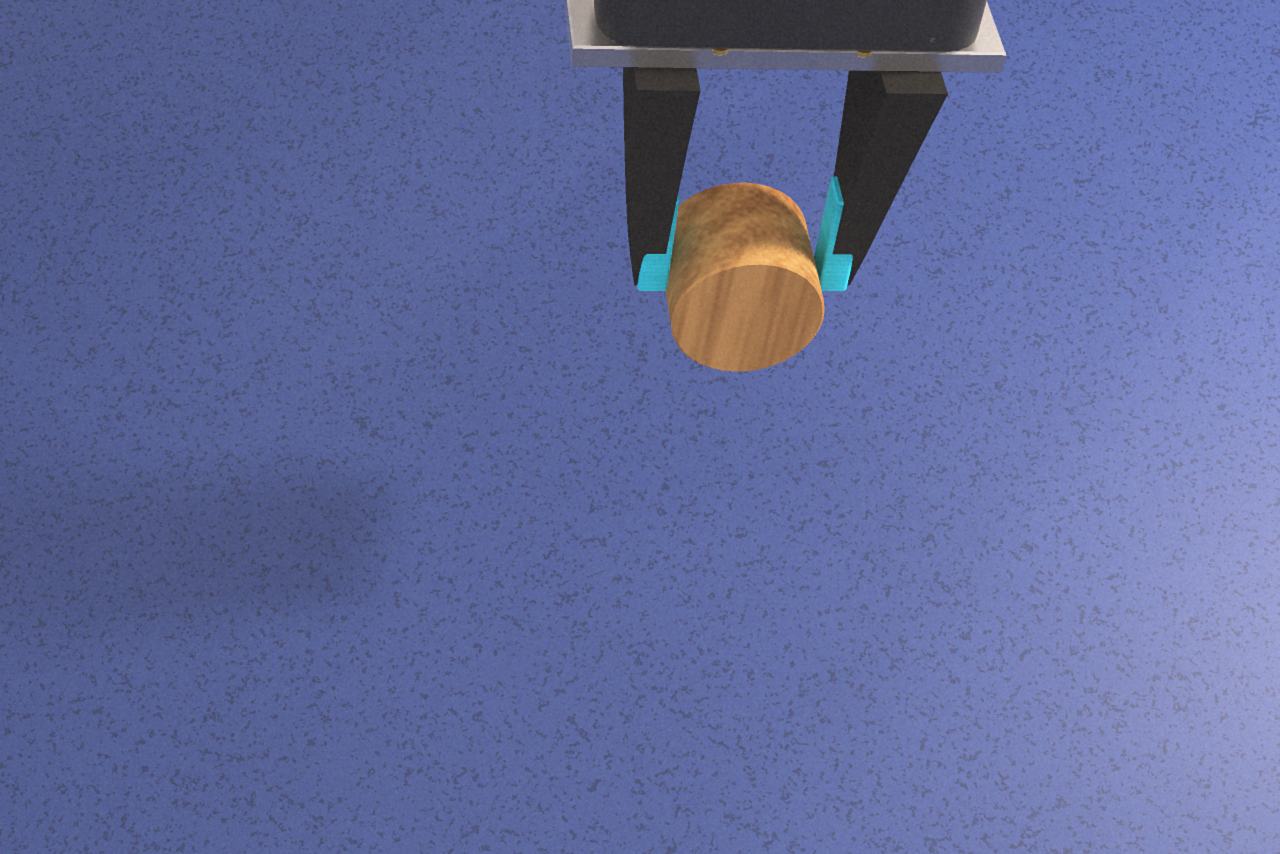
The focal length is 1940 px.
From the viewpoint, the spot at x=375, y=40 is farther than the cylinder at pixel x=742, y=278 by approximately 0.197 m.
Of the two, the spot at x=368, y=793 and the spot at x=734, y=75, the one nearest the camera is the spot at x=368, y=793.
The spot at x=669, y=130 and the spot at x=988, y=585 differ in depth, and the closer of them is the spot at x=669, y=130.
